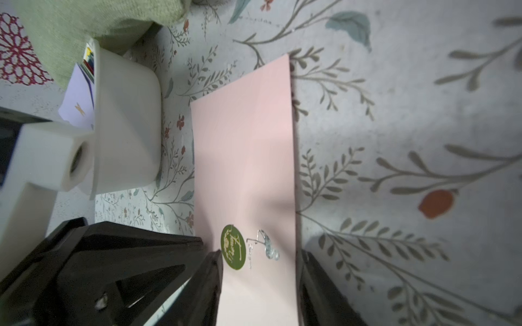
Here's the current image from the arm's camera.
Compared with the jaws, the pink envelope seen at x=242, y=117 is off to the left.
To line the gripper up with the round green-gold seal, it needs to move 2.0cm left.
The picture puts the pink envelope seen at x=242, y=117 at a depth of 13.1cm.
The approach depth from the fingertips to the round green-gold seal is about 3.3cm.
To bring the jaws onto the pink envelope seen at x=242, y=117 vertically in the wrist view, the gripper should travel 5.5cm up.
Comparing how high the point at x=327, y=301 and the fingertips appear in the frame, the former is lower.
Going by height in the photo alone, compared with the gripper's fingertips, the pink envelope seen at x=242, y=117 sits higher.
